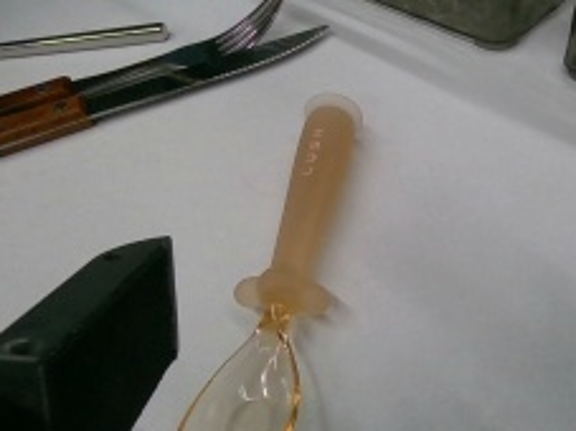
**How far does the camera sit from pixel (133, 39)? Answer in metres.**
0.275

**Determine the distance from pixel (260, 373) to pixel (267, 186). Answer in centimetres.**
7.0

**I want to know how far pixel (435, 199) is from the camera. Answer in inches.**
6.9

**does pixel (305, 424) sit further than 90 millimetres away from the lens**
Yes

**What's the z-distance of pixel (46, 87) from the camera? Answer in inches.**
9.7

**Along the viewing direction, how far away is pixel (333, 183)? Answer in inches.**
7.1

